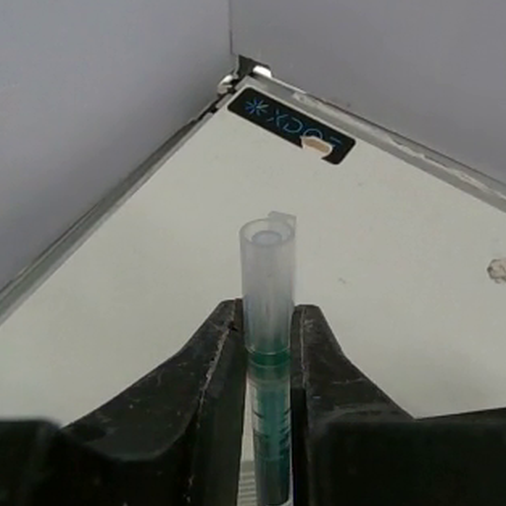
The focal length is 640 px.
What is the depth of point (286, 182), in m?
0.498
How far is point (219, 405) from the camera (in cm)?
11.5
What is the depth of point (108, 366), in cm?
40.4
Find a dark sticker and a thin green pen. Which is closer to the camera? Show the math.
Dark sticker: pixel (294, 126), depth ≈ 53.3 cm
Thin green pen: pixel (271, 411), depth ≈ 15.8 cm
Compare the depths: 15.8 < 53.3
Closer to the camera: thin green pen
